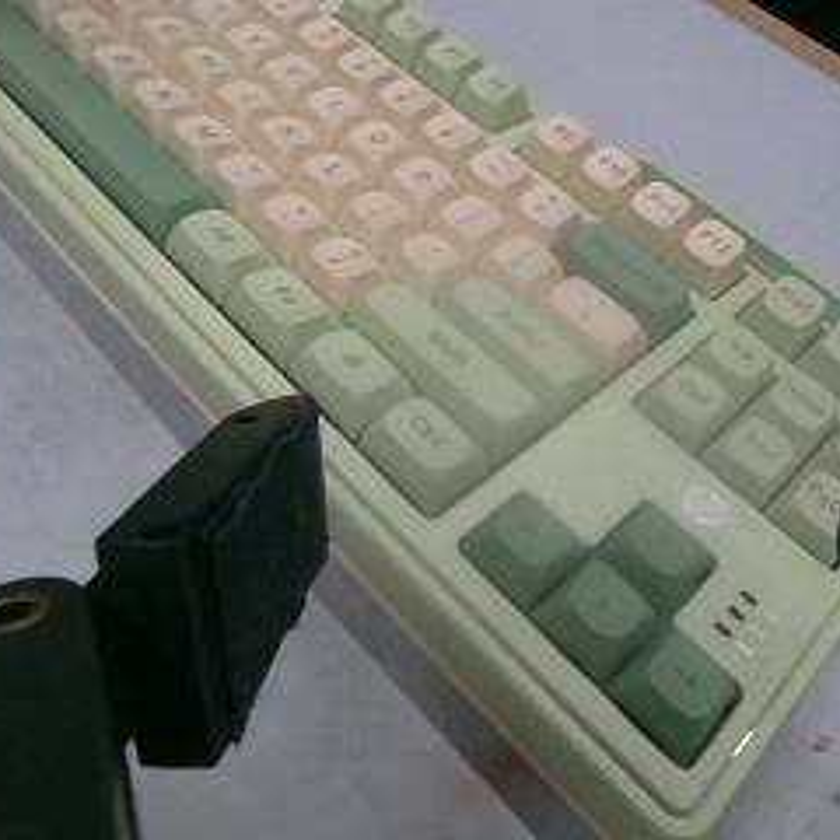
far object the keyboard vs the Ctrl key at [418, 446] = The keyboard
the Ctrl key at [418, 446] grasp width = 2 cm
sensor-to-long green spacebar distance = 18 cm
